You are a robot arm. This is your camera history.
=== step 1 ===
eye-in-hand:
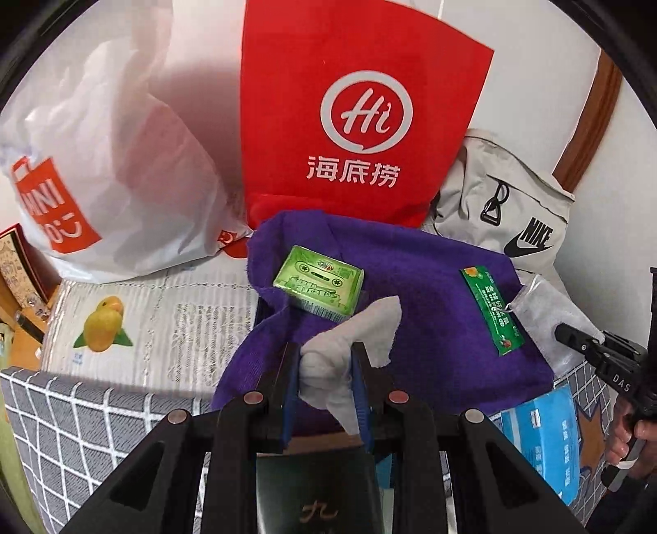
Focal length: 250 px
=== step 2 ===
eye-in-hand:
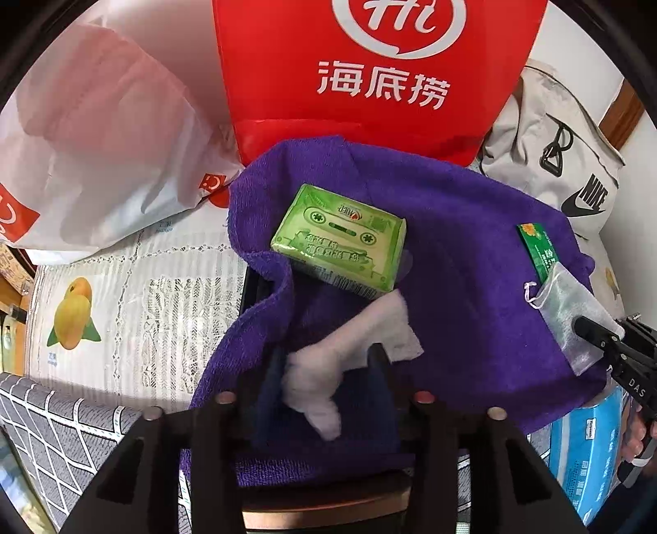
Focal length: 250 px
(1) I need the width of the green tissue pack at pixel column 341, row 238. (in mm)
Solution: 76 mm
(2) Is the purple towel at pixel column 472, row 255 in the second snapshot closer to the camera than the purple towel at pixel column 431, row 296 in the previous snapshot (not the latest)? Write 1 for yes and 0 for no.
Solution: 1
